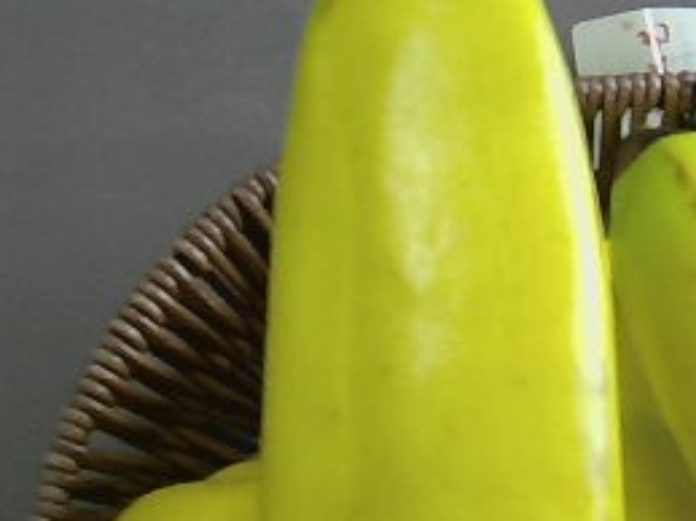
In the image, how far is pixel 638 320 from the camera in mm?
210

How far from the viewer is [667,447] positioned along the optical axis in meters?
0.214

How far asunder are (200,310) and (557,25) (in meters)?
0.124

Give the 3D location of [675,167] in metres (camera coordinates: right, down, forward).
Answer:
(0.054, -0.015, 0.209)

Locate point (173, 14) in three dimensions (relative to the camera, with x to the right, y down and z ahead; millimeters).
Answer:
(-44, -61, 315)

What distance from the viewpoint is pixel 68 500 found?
0.810 ft

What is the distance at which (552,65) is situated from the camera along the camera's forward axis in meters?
0.164

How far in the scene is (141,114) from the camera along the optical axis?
0.309 m

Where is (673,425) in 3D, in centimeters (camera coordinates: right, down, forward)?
(5.4, 2.8, 20.8)

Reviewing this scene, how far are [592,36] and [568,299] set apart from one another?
18.1 cm

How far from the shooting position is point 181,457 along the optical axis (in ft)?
0.878

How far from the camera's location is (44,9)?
313 mm

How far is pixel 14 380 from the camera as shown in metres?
0.293

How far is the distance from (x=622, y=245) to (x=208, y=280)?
9.1 centimetres

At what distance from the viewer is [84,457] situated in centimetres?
25.0
